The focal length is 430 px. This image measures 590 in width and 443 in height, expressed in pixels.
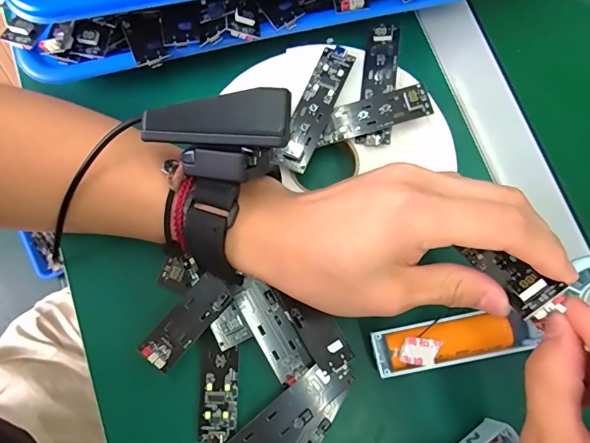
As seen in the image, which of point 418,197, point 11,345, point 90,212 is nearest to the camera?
point 418,197

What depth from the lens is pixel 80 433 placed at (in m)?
0.375

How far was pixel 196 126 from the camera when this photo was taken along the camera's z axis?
0.667ft

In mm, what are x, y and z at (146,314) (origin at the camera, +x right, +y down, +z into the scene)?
(-97, 61, 279)

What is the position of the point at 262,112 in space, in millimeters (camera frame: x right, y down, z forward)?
(-16, -51, 201)

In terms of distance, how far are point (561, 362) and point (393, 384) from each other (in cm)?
11.4

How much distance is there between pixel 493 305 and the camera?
20.3 cm

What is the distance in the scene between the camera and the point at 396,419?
27.0cm

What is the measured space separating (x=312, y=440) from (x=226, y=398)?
59mm

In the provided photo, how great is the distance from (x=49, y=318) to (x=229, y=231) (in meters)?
0.340

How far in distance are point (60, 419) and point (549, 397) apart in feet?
1.273

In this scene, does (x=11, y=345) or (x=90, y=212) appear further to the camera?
(x=11, y=345)

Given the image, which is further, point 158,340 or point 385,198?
point 158,340

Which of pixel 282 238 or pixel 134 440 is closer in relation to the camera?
pixel 282 238

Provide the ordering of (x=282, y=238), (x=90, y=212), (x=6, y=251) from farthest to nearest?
(x=6, y=251) → (x=90, y=212) → (x=282, y=238)

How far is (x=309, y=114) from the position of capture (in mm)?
285

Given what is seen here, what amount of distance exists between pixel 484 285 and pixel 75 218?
0.730ft

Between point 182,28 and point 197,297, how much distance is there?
6.93 inches

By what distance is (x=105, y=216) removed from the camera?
249 millimetres

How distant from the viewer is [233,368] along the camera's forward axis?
0.879ft

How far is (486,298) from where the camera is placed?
20.4cm

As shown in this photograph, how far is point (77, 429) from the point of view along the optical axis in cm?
37.6

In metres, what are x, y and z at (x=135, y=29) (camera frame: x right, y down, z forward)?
(-0.110, -0.132, 0.293)
